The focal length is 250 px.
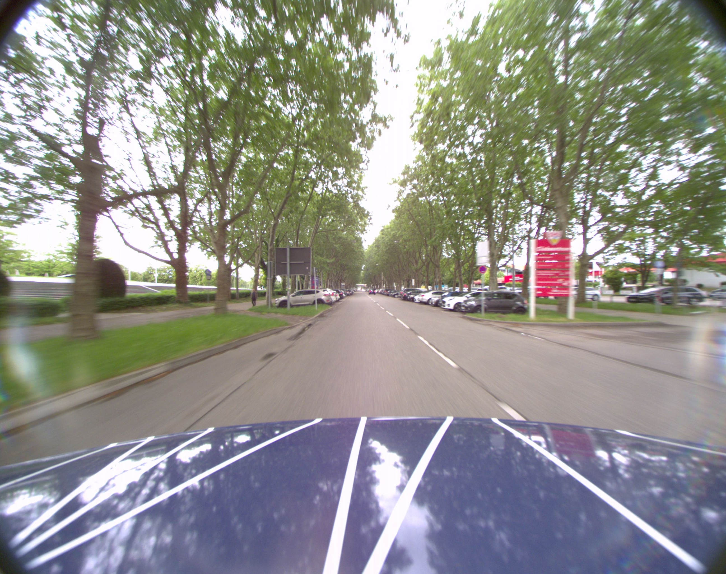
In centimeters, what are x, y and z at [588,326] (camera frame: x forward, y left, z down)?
(1052, -926, 152)

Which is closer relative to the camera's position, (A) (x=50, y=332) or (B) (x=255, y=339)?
(B) (x=255, y=339)

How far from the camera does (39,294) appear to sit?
1959cm

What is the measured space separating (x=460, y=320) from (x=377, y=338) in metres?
7.09

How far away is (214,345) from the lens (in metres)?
6.55

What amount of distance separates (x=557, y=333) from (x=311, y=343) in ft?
29.5

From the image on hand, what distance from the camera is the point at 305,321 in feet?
42.4

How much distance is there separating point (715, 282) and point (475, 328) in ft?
150

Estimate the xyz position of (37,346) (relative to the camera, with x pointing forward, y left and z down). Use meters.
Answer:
(6.90, 8.85, 1.54)

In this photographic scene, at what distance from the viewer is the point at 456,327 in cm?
1090

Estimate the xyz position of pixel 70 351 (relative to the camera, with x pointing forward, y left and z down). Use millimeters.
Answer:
(6069, 6996, 1468)

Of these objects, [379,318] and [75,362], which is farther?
[379,318]

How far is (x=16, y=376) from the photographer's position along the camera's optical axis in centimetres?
448

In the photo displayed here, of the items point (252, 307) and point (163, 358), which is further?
point (252, 307)

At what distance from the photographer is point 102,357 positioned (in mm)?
5091

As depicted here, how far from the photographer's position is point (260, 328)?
9.17 m

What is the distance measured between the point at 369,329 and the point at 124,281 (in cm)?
1755

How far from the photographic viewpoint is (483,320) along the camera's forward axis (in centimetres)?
1268

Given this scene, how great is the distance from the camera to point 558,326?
10582 mm

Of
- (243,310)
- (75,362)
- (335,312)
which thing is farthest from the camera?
(243,310)

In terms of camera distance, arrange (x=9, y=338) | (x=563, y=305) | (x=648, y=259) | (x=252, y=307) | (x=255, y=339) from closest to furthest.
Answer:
(x=255, y=339)
(x=9, y=338)
(x=563, y=305)
(x=252, y=307)
(x=648, y=259)

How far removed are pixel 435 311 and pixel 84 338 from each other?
1756 centimetres

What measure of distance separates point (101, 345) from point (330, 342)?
6.07m
